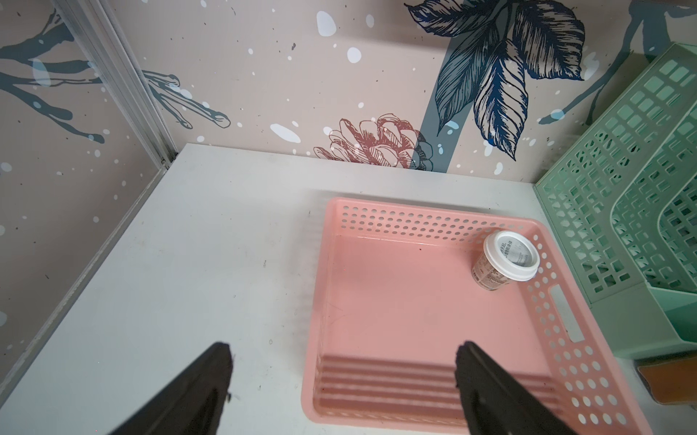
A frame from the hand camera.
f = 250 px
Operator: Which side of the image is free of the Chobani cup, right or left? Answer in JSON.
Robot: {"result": "left"}
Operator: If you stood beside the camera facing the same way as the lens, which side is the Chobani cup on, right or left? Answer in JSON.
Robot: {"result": "right"}
